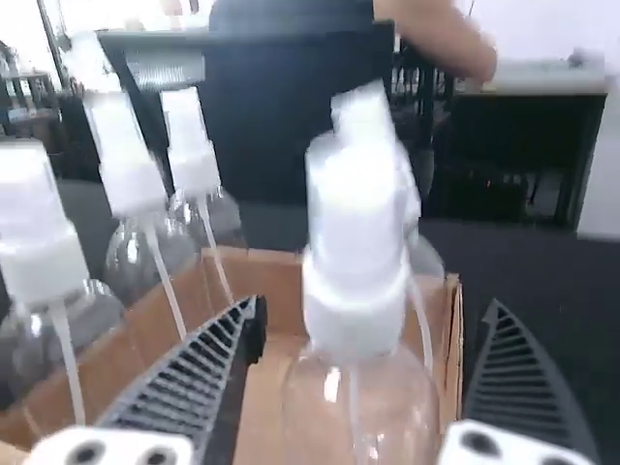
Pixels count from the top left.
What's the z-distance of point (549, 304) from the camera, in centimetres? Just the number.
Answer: 27
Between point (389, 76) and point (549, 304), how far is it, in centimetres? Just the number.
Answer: 40
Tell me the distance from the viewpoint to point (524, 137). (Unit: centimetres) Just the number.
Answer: 157
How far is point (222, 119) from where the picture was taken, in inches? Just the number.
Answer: 26
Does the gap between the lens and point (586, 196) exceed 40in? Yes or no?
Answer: yes
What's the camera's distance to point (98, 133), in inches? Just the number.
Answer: 7
